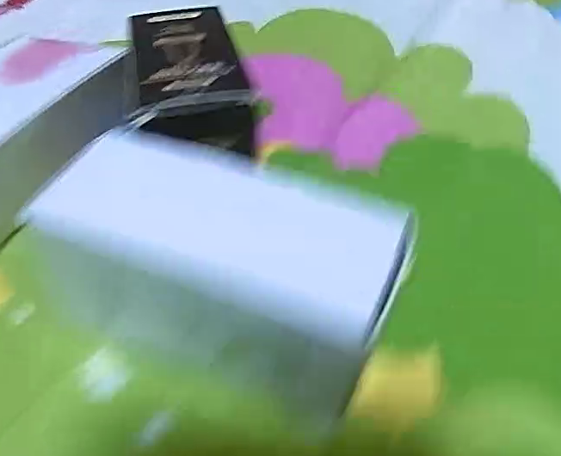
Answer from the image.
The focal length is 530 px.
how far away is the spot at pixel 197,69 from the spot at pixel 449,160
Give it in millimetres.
~95 mm

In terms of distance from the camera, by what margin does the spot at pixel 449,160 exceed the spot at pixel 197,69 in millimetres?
~31 mm

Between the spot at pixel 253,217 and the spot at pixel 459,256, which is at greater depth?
the spot at pixel 459,256

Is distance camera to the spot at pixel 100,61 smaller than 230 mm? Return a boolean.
true

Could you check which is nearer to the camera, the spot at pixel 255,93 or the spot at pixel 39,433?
the spot at pixel 39,433

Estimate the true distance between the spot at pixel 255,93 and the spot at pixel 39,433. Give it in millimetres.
~108 mm

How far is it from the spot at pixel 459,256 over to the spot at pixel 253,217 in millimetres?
~81 mm

